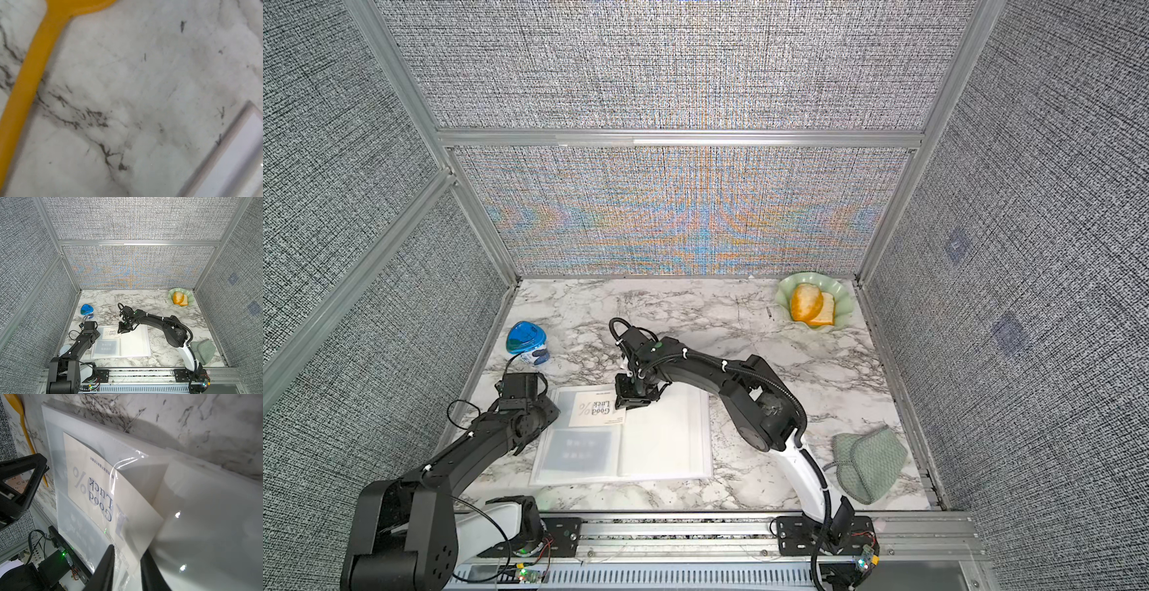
Taking depth into account, the spot at (183, 74) and the spot at (227, 168) are 4 centimeters apart.
The spot at (72, 37) lies at roughly 10 centimeters from the camera.
As far as I can tell, the spot at (242, 100) is 11 centimeters from the camera.
The image puts the spot at (5, 46) at a depth of 10 centimeters.
In this image, the depth of the spot at (185, 107) is roughly 11 centimeters.
From the viewpoint of this photo, the spot at (60, 155) is 10 centimeters away.
The z-distance from the camera to the spot at (227, 168) is 11 centimeters.
